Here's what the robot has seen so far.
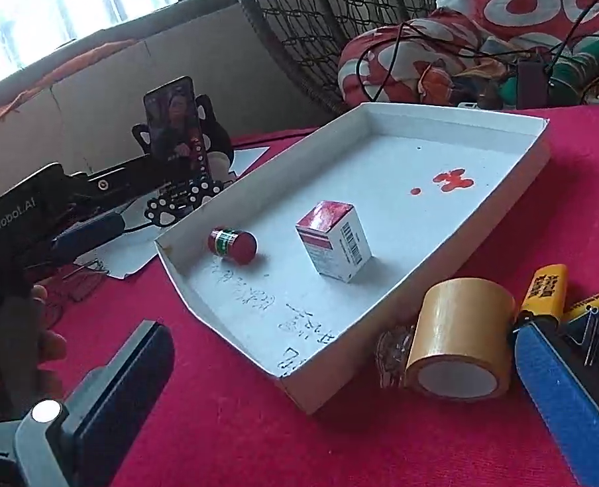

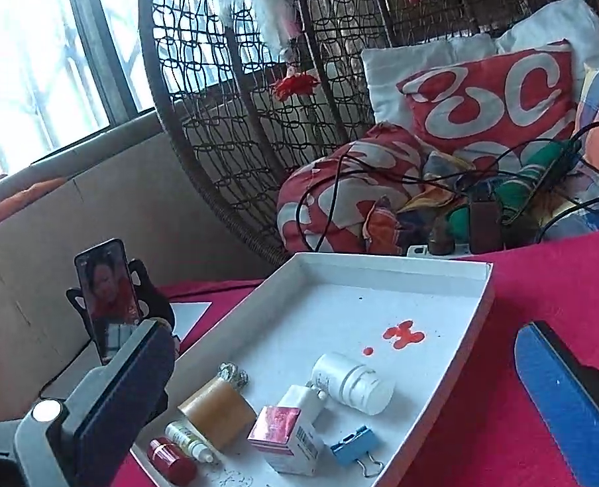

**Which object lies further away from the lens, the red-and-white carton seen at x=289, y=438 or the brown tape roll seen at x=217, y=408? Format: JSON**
{"estimate": "brown tape roll"}

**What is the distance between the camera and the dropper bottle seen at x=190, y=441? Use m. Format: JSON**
{"estimate_m": 0.315}

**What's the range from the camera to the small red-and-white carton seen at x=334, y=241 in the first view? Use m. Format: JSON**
{"estimate_m": 0.277}

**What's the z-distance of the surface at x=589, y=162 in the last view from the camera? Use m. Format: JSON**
{"estimate_m": 0.501}

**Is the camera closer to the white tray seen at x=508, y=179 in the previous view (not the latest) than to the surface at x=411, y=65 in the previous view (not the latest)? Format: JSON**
{"estimate": true}

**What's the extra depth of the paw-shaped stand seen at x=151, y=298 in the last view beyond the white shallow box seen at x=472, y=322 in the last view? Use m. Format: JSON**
{"estimate_m": 0.184}

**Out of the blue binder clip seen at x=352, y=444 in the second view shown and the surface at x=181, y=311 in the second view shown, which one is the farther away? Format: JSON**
{"estimate": "surface at x=181, y=311 in the second view shown"}

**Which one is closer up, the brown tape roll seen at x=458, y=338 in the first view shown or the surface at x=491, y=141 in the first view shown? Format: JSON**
{"estimate": "brown tape roll seen at x=458, y=338 in the first view shown"}

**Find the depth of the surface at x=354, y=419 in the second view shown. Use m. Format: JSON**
{"estimate_m": 0.301}

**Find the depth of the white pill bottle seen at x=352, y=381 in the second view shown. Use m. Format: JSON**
{"estimate_m": 0.295}

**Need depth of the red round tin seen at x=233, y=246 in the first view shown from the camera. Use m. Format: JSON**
{"estimate_m": 0.362}

